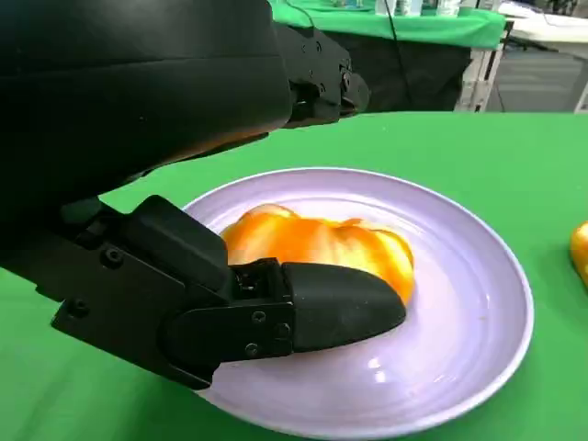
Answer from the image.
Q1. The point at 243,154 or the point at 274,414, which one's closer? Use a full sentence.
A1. When the point at 274,414 and the point at 243,154 are compared by distance to the camera, the closer is the point at 274,414.

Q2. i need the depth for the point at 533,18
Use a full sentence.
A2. Looking through the camera, the point at 533,18 is about 106.5 centimetres away.

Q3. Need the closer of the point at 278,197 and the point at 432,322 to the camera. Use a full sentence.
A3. Comparing the point at 278,197 and the point at 432,322, the smaller distance from the camera belongs to the point at 432,322.

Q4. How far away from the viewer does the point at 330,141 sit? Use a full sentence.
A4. The range from the camera to the point at 330,141 is 39.0 centimetres.

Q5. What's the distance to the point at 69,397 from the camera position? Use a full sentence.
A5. The camera sees the point at 69,397 at a depth of 15.0 centimetres.

